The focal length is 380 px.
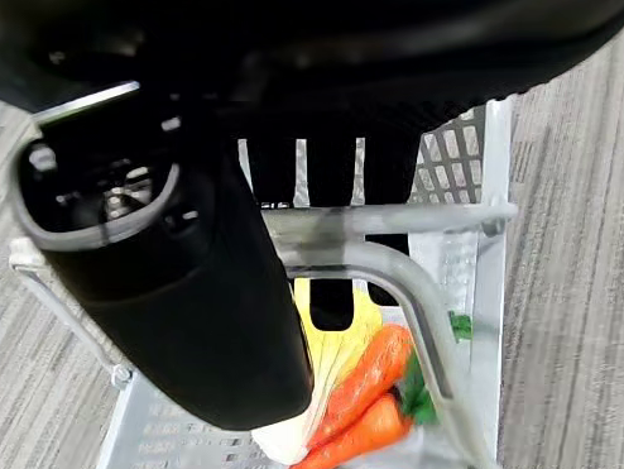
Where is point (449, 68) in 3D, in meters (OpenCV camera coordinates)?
(0.018, -0.021, 0.051)

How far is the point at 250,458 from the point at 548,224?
0.56 m

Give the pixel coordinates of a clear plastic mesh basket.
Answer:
[474,178]

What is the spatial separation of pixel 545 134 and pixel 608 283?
282 mm

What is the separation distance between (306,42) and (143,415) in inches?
13.04

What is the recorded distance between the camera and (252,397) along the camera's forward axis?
7.4 centimetres

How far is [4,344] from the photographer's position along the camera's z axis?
88.0cm

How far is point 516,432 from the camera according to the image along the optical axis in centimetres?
51.1

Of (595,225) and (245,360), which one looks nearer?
(245,360)

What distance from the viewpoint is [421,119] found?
6.8 centimetres

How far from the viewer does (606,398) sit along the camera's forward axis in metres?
0.50

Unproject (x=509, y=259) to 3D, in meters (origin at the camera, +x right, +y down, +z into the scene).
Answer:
(0.316, 0.041, 0.618)

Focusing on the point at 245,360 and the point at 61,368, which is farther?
the point at 61,368

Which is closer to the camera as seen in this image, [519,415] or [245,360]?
[245,360]

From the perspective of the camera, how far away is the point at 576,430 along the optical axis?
0.49 metres

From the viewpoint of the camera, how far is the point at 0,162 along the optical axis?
1.25 m

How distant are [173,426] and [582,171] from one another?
2.325ft

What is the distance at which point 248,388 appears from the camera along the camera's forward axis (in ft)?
0.24
